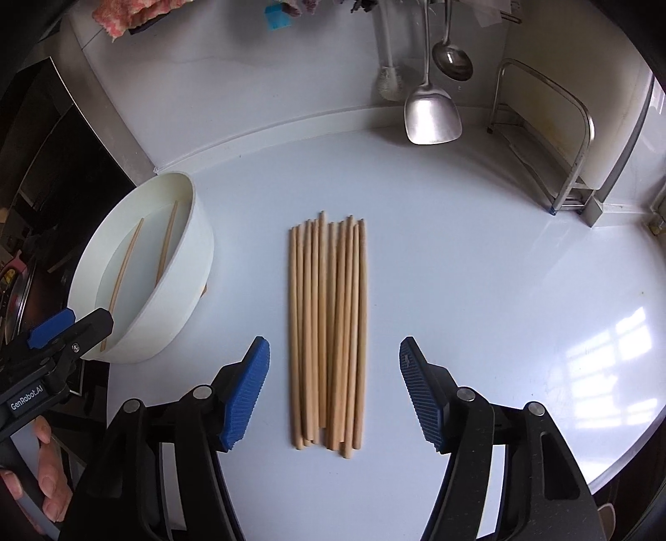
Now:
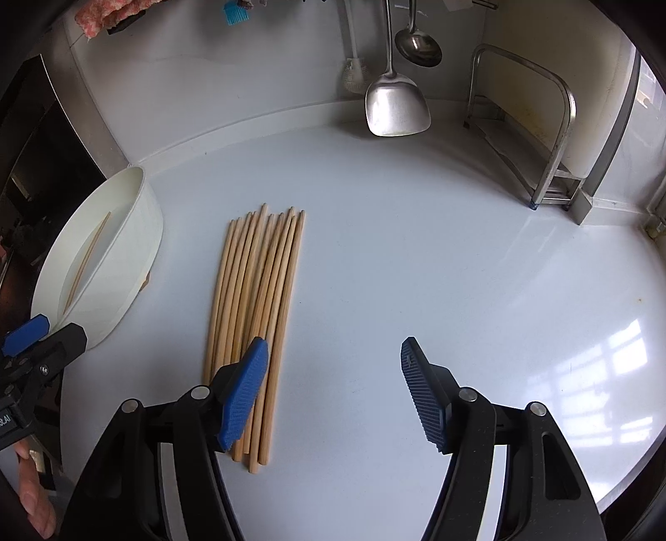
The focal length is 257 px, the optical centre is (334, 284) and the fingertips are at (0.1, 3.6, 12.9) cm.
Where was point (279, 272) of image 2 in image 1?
[352, 279]
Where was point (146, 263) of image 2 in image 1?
[204, 273]
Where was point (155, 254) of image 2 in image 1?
[211, 263]
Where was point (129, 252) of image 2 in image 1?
[190, 264]
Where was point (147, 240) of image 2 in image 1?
[204, 250]
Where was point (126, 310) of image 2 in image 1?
[185, 321]
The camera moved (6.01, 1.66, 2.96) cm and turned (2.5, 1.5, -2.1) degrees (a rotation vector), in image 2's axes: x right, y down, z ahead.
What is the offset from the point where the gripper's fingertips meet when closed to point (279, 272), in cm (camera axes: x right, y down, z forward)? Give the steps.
Same point in image 1: (352, 279)
Lens distortion: small
Corrected for the turn = (352, 279) rotated by (-2.5, -1.5, 2.1) degrees = (345, 291)
Shift in x = 345 - 279 = 66 px
Pixels from centre = 345 - 334 = 11 px
Depth = (focal length * move right - pixels from centre * move ahead) / shift = (257 * 6.01 - 11 * 2.96) / 66 = (1544.57 - 32.56) / 66 = 1512.01 / 66 = 22.9 cm
Right of the camera = (x - centre x) * depth / focal length = (279 - 334) * 22.9 / 257 = -4.9 cm
Down from the camera = (y - centre y) * depth / focal length = (272 - 284) * 22.9 / 257 = -1.1 cm
From the fingertips = (right, down, depth) - fingertips = (-4.9, -1.1, 22.9) - (0.1, 3.6, 12.9) = (-5.0, -4.7, 10.0) cm
Between the fingers? no
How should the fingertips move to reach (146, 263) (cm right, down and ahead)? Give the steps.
Same point in image 1: (204, 273)
Lens distortion: too large to triangulate
Depth: about 23.7 cm
Right of the camera: about -21.7 cm
Down from the camera: about -2.4 cm
From the fingertips = (right, down, depth) - fingertips = (-21.7, -2.4, 23.7) - (0.1, 3.6, 12.9) = (-21.8, -6.0, 10.8) cm
Between the fingers? no
